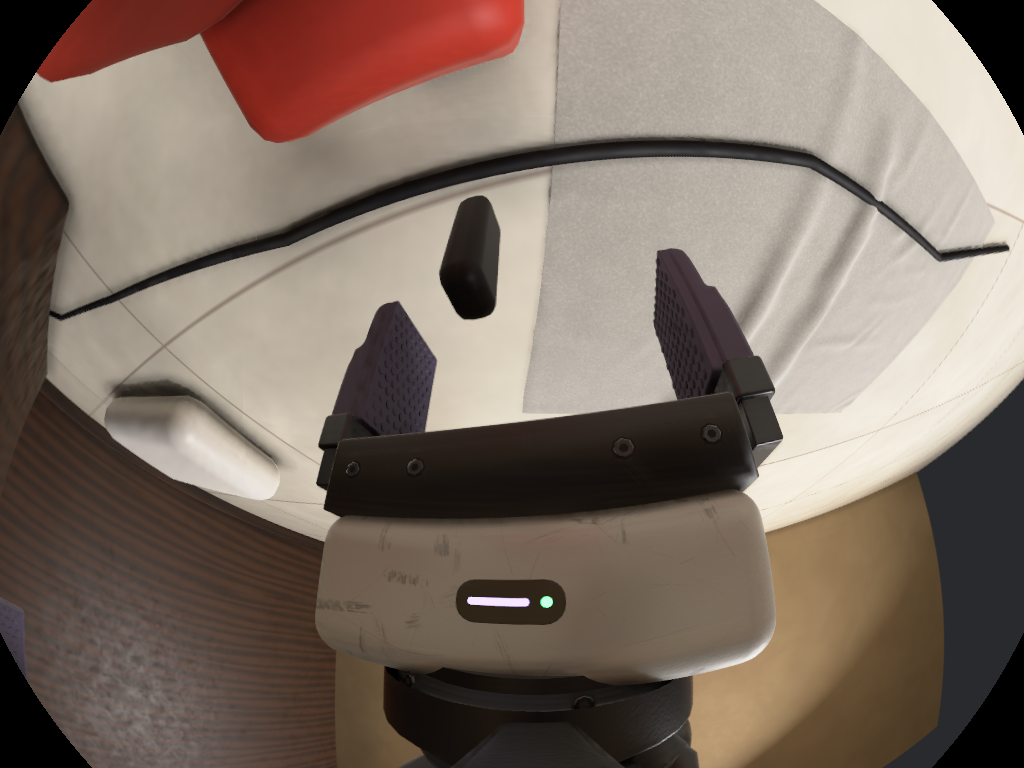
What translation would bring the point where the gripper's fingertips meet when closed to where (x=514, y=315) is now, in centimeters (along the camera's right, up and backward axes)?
(-0.6, 2.4, -13.0)

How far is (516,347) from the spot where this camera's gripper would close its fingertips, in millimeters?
160

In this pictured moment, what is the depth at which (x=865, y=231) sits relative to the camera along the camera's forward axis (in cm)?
14.5

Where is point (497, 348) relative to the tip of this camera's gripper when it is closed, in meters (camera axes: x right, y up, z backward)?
(-0.020, 0.002, -0.161)

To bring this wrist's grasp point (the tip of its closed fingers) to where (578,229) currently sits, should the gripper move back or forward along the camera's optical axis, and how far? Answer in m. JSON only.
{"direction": "forward", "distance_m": 0.067}

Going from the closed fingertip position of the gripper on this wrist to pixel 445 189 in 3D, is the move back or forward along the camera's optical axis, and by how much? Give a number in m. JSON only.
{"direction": "forward", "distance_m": 0.046}

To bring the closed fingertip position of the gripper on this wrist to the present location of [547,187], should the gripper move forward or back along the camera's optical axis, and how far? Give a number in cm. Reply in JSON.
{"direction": "forward", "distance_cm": 4.6}

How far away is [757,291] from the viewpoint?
0.22 meters

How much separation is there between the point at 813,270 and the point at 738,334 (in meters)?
0.24

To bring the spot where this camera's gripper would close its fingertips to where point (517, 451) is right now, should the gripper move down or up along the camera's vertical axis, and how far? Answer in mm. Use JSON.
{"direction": "down", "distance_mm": 42}

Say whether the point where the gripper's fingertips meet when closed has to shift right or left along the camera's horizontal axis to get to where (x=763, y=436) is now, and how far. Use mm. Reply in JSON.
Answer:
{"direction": "right", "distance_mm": 47}

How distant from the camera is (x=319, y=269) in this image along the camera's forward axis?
0.706 feet

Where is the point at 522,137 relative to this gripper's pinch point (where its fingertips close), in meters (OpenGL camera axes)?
(-0.002, 0.102, -0.021)

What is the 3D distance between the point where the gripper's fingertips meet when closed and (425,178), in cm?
10.6

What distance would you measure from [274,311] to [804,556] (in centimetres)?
276.5

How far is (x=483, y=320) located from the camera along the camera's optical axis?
26.3 cm

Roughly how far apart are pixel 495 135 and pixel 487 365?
0.647 feet

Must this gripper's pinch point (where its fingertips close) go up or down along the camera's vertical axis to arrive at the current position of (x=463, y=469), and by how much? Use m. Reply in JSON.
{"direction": "down", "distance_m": 0.046}

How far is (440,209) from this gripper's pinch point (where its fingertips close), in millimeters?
108

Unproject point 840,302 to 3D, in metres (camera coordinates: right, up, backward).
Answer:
(0.317, 0.079, -0.216)
